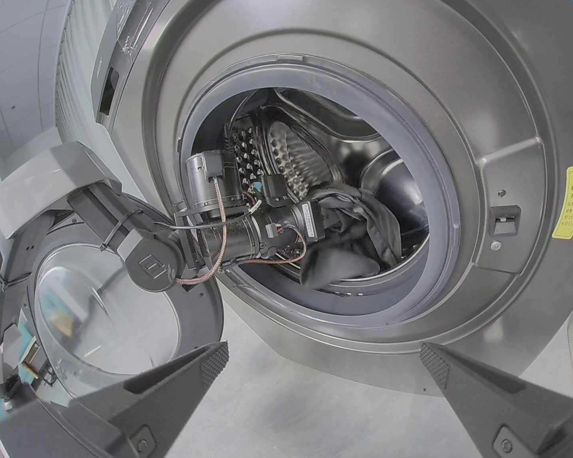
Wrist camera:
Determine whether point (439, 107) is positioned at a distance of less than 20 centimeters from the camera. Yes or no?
yes
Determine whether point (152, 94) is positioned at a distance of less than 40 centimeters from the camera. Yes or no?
yes
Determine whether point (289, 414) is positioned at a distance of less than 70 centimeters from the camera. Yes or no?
yes
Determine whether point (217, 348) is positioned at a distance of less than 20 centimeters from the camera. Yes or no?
yes
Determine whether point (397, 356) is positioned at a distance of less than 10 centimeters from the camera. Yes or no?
no
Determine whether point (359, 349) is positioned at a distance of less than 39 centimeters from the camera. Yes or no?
yes
